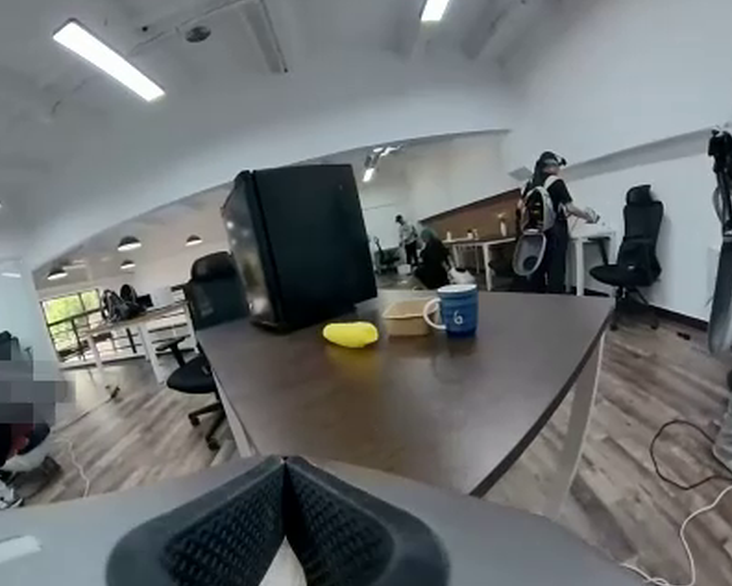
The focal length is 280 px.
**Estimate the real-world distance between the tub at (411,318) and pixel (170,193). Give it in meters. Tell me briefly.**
Pixel (170,193) lies at a distance from the tub at (411,318) of about 3.68 m.

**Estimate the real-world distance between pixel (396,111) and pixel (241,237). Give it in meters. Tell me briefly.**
Pixel (241,237) lies at a distance from pixel (396,111) of about 3.39 m.

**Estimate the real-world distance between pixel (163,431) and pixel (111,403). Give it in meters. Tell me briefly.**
Pixel (111,403) lies at a distance from pixel (163,431) of about 1.25 m.

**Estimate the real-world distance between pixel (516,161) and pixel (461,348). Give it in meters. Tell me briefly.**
Pixel (461,348) lies at a distance from pixel (516,161) of about 4.39 m.

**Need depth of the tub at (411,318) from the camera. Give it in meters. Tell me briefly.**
The tub at (411,318) appears at a camera distance of 0.64 m.

